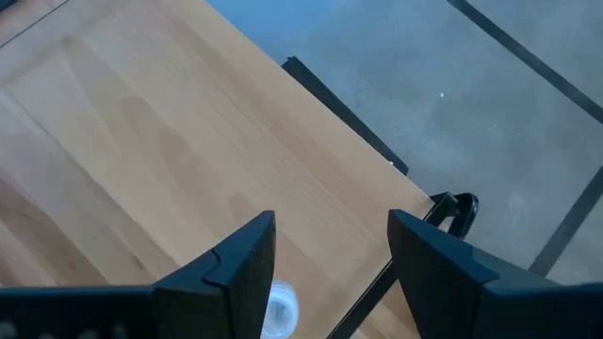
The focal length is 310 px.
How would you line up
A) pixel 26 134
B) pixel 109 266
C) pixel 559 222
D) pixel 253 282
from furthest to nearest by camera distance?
1. pixel 559 222
2. pixel 26 134
3. pixel 109 266
4. pixel 253 282

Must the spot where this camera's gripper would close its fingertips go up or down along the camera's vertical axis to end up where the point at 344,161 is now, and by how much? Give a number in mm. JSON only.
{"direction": "up", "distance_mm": 26}

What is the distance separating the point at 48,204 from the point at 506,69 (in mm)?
1754

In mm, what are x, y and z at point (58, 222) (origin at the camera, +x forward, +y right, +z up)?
(395, -326, -69)

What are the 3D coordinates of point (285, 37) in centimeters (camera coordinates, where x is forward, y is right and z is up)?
(140.4, -10.0, 61.4)

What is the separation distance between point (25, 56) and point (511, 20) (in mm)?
1902

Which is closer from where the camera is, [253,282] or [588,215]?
[253,282]

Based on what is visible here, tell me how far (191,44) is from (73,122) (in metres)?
0.131

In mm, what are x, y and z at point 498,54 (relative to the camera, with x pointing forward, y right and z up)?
(1468, 931, 563)

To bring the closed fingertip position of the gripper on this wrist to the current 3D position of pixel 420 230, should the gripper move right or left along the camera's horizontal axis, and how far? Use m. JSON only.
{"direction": "right", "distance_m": 0.022}

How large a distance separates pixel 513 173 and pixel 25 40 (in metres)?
1.575

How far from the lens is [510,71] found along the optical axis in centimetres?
145.1

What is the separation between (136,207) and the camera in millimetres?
264

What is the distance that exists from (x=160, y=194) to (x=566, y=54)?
77.45 inches

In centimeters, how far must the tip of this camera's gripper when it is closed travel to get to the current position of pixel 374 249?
17.7

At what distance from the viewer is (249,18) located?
141.7 centimetres

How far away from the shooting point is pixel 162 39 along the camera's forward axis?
30.1 cm

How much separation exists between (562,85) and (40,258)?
6.472ft

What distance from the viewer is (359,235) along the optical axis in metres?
0.273

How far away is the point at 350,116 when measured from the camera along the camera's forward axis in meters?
1.337

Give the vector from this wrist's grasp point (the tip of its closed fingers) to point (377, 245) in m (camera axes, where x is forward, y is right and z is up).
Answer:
(0.163, 0.052, -0.049)

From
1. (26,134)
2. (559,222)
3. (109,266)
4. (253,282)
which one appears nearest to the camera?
(253,282)

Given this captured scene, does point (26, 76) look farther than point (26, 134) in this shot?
No

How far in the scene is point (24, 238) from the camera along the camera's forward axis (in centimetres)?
38.7

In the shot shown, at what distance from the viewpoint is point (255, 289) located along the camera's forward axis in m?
0.078

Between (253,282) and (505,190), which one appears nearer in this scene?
(253,282)

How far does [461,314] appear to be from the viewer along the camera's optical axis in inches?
2.59
